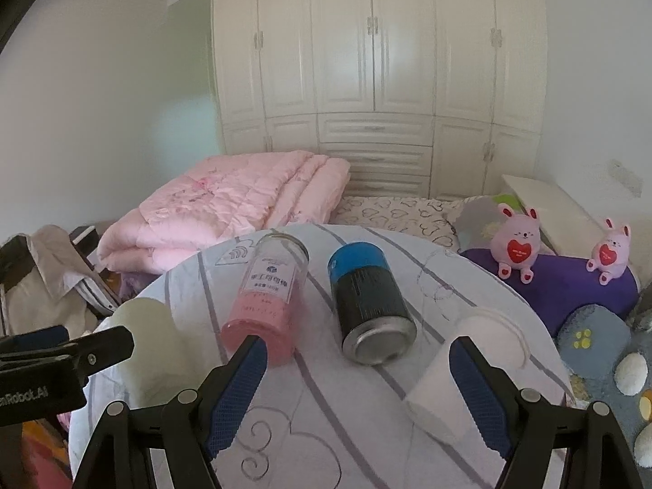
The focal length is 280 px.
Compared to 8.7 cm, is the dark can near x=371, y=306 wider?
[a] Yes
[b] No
b
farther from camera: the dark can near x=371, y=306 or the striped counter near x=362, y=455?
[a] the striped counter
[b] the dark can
b
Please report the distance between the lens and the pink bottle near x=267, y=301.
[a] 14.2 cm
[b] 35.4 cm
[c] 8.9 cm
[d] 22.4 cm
d
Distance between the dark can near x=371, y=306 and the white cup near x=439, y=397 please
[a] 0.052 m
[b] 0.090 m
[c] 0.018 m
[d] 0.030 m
b
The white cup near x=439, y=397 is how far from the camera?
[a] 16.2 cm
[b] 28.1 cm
a
